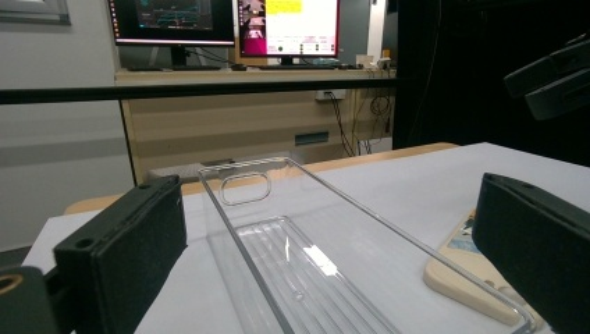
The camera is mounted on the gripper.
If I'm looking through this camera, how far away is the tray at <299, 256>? 28.5 centimeters.
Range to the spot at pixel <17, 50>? 104.4 centimeters.
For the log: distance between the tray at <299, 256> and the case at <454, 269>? 15.6 centimeters.
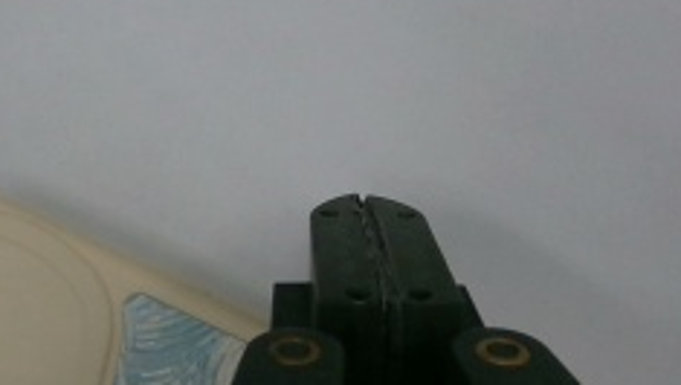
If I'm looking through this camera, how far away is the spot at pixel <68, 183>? 12.7 centimeters.
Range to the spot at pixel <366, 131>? 12.8 centimeters.
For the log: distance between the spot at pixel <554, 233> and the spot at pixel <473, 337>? 5.3 centimeters.
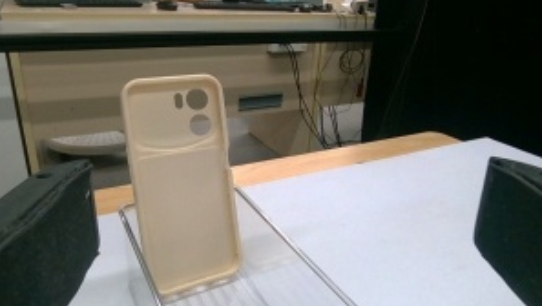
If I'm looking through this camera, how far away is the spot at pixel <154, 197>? 30.4 centimeters.
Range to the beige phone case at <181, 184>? 31.5 centimeters.
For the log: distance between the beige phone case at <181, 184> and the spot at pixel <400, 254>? 22.3 centimeters.
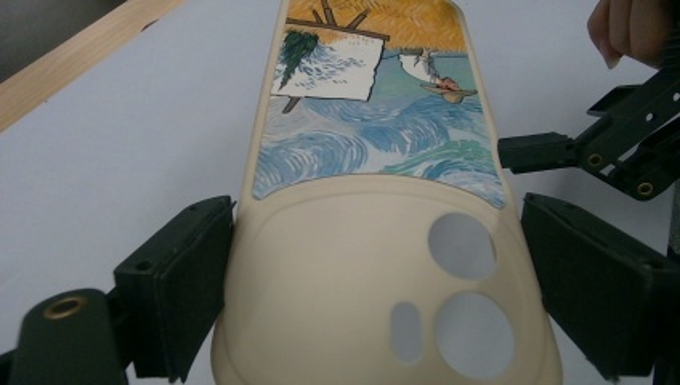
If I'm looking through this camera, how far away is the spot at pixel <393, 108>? 10.7 centimeters.
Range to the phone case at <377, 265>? 8.4 centimeters.
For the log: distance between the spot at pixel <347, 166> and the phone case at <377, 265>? 2.8 centimeters.
